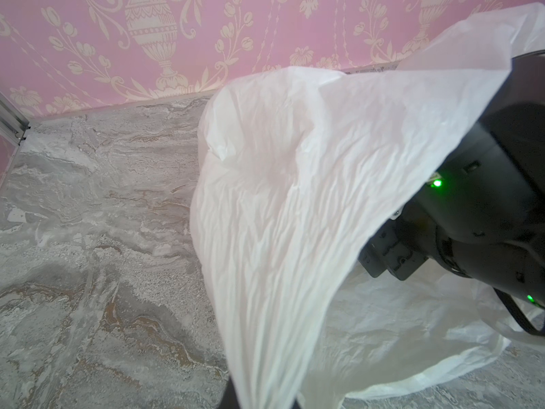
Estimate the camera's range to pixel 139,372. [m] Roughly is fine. 0.24 m.
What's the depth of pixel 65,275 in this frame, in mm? 279 mm.
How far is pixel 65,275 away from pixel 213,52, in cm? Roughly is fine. 42 cm.
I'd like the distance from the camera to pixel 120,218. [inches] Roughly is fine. 13 in.
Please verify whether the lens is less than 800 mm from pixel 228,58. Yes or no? Yes.
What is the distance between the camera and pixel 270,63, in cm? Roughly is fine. 48 cm.
